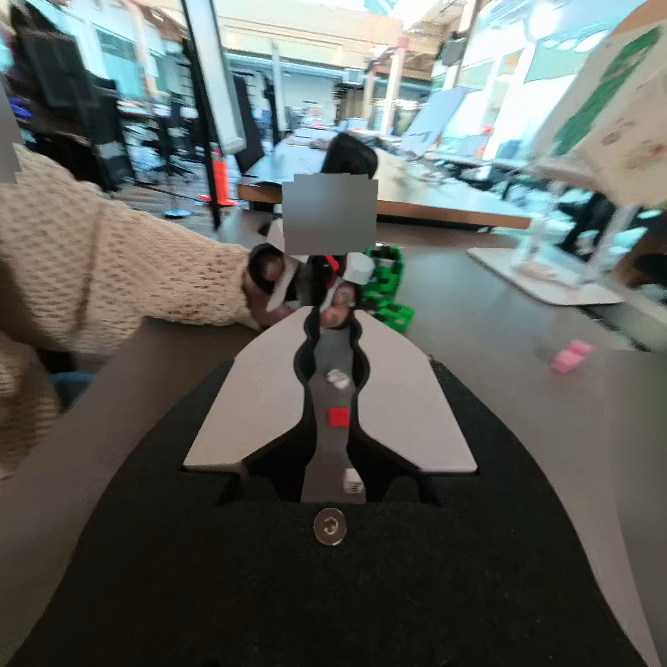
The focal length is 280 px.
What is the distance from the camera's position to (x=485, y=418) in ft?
0.24

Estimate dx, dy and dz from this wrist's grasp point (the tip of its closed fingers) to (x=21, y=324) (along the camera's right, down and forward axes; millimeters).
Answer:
(-326, 0, 149)

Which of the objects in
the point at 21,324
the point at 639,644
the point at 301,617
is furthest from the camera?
the point at 21,324

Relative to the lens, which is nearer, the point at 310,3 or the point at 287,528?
the point at 287,528

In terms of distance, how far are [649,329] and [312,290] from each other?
0.51 metres

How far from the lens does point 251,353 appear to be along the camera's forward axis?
3.80 inches

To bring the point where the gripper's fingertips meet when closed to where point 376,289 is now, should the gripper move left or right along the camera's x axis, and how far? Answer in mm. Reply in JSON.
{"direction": "right", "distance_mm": 59}

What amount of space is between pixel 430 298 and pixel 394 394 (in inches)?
13.73

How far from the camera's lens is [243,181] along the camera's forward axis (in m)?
0.64

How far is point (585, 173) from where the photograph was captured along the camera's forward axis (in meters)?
0.40

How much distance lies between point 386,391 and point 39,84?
2491 millimetres

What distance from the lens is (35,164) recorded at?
0.28 metres

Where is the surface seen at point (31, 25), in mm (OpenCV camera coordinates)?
(-1525, -1555, 1411)

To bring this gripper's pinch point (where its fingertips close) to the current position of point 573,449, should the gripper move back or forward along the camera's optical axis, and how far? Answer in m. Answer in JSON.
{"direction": "forward", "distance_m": 0.080}

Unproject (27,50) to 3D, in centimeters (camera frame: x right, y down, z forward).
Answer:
(-150.6, -139.1, 137.8)

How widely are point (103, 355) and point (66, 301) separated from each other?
0.258ft

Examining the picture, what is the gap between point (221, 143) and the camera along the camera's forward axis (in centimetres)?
50.5

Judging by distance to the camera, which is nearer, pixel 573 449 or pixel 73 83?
pixel 573 449

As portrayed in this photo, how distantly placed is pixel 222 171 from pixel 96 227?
299.5 cm

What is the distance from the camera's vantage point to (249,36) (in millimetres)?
4862

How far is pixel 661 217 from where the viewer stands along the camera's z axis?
4.829ft

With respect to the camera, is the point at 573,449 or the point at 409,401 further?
the point at 573,449

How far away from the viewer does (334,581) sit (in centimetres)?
4.3

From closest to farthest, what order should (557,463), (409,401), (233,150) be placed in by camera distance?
(409,401)
(557,463)
(233,150)

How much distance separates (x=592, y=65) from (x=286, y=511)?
0.76 meters

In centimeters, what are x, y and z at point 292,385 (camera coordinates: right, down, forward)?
(-1.2, 1.5, 8.4)

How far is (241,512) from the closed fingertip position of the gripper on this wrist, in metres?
0.10
